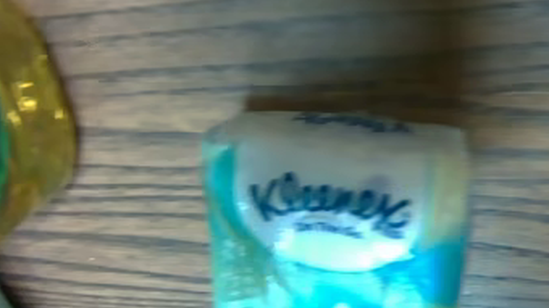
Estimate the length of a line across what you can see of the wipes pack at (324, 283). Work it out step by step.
Real span: about 4.9 cm
Edges: (213, 283), (459, 283)
Span in the image = 459 - 213 = 246 px
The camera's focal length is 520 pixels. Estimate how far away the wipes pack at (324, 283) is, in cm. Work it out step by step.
Depth = focal length * real span / span in the image = 520 * 4.9 / 246 = 10.4 cm
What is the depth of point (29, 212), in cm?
12.3
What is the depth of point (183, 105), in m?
0.124
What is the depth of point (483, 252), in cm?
12.9
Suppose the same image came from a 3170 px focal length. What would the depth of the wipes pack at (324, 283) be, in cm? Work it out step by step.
Depth = focal length * real span / span in the image = 3170 * 4.9 / 246 = 63.1 cm
